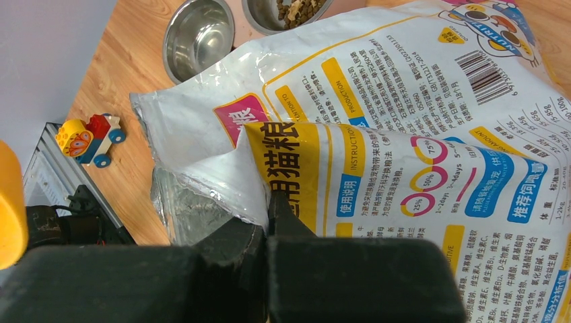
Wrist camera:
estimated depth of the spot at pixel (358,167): 15.3 cm
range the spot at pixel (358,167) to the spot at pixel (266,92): 7.4 cm
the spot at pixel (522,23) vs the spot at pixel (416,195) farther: the spot at pixel (522,23)
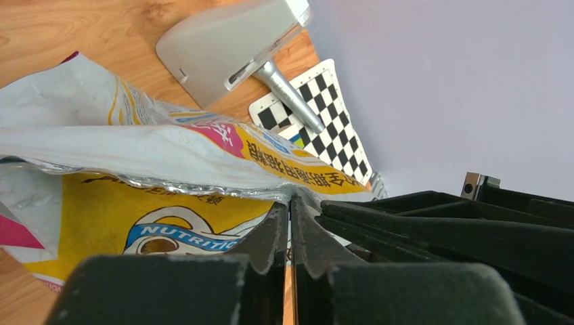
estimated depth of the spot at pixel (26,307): 26.2 cm
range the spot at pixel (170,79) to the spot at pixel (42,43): 13.7 cm
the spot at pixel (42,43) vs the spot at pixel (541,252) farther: the spot at pixel (42,43)
